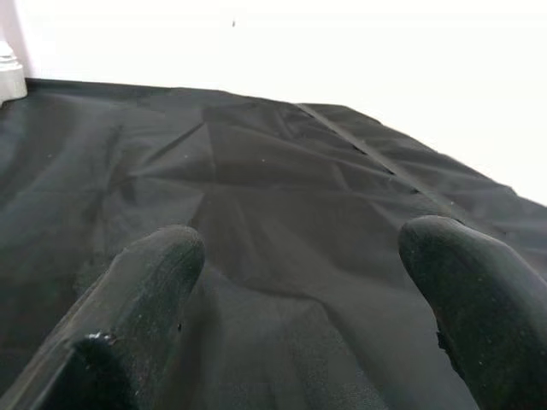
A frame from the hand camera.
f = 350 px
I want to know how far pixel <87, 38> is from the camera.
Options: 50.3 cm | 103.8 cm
50.3 cm
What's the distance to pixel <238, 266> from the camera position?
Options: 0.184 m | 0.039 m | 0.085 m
0.184 m
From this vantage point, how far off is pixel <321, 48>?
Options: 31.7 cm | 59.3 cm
59.3 cm
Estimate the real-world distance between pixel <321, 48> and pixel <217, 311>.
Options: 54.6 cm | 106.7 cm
54.6 cm
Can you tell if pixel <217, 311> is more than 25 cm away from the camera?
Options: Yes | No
No
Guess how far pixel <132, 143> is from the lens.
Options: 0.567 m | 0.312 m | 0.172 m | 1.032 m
0.312 m
